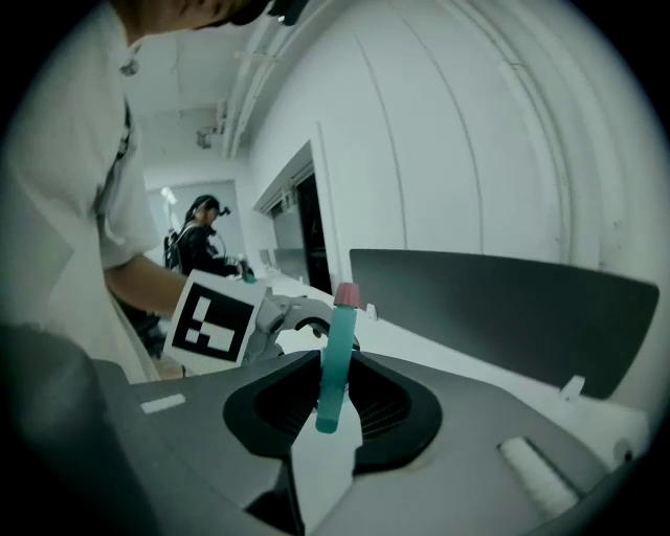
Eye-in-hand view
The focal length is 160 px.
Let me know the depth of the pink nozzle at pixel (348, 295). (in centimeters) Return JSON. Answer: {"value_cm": 11}
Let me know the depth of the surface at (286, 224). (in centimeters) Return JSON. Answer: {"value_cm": 213}
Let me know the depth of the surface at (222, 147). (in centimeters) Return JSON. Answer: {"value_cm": 168}
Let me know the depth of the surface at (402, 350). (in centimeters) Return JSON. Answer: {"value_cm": 37}
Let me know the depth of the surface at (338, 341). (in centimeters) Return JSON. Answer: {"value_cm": 10}
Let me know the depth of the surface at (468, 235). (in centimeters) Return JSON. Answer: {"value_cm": 44}
